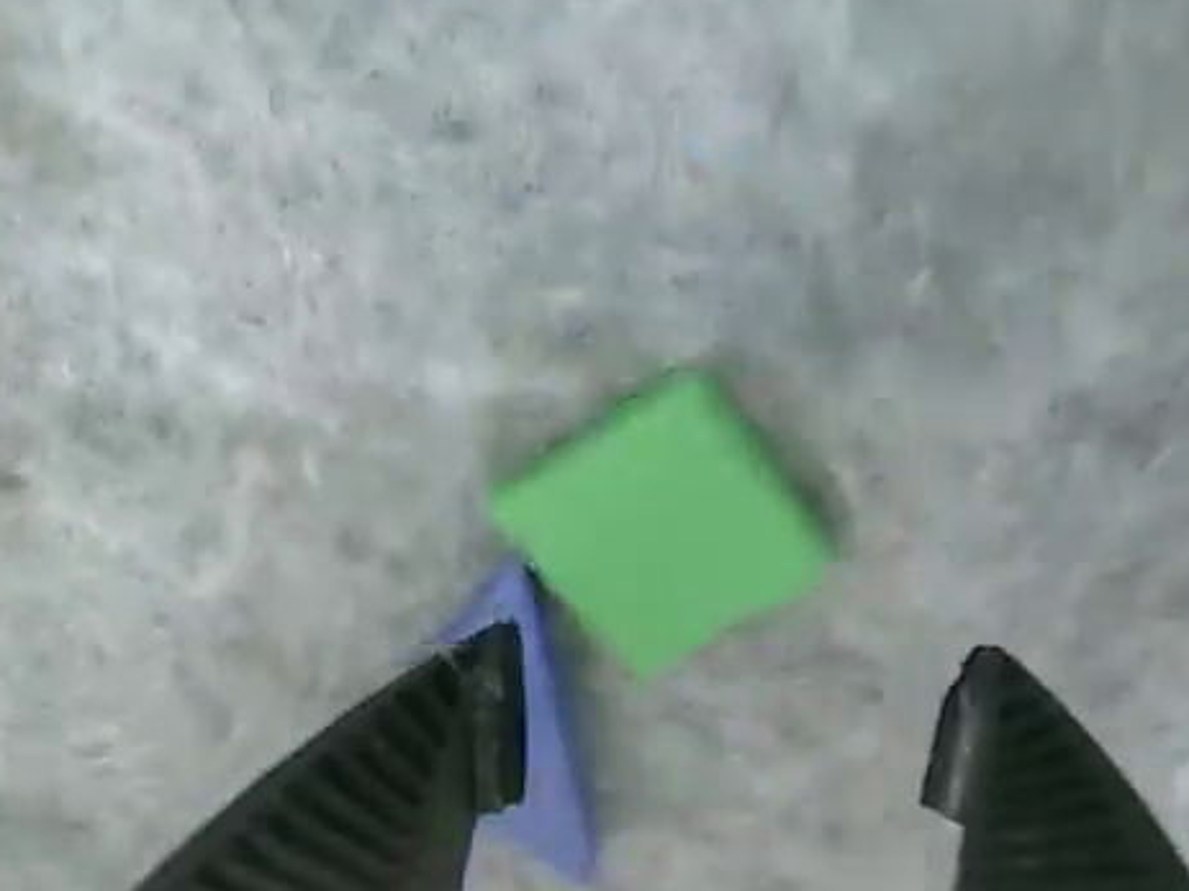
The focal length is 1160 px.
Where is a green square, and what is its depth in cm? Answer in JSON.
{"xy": [666, 530], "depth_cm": 16.3}
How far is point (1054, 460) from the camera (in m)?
0.16
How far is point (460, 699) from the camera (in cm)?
11.4
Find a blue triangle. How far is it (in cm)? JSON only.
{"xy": [548, 825], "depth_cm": 19.1}
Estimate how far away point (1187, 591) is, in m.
0.17
